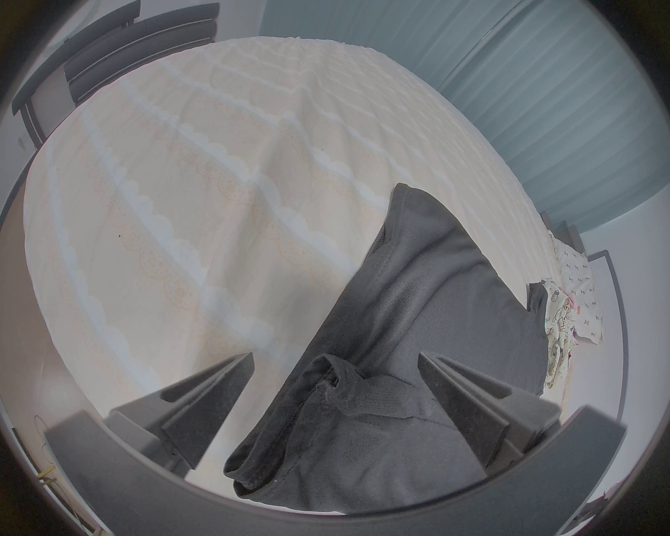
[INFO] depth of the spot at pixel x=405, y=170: 8.1 inches
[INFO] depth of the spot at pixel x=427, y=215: 6.4 inches
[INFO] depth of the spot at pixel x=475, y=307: 7.0 inches
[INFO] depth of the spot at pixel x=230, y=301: 3.9 inches
